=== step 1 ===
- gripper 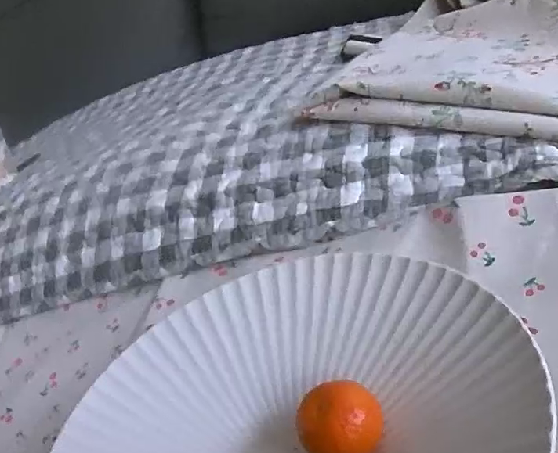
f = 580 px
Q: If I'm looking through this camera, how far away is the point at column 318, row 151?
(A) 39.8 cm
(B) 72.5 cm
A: (A) 39.8 cm
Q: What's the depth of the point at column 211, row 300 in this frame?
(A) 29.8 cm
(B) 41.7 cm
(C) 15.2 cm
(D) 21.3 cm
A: (A) 29.8 cm
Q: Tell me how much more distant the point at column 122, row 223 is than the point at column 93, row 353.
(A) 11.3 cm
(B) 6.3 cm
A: (B) 6.3 cm
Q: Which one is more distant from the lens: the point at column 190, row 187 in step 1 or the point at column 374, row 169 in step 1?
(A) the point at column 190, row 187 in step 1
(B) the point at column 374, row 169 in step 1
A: (A) the point at column 190, row 187 in step 1
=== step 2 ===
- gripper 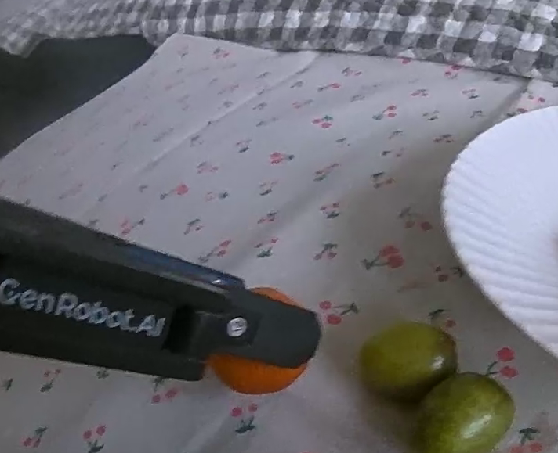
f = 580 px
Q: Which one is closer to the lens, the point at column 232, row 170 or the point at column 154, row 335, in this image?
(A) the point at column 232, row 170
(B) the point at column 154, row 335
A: (B) the point at column 154, row 335
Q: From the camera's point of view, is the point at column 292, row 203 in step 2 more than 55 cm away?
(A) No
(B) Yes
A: (A) No
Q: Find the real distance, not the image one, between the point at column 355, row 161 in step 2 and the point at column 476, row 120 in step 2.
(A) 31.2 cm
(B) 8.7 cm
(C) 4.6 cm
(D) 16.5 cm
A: (B) 8.7 cm
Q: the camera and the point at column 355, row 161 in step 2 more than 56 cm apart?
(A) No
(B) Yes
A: (A) No
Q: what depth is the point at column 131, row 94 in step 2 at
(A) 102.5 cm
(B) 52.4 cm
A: (B) 52.4 cm
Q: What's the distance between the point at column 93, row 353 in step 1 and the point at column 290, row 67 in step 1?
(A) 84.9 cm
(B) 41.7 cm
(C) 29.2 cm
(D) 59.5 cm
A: (B) 41.7 cm
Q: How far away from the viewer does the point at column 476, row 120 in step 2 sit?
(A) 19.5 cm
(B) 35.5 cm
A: (B) 35.5 cm
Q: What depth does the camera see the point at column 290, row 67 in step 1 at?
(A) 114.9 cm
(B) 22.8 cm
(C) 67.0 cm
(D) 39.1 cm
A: (C) 67.0 cm
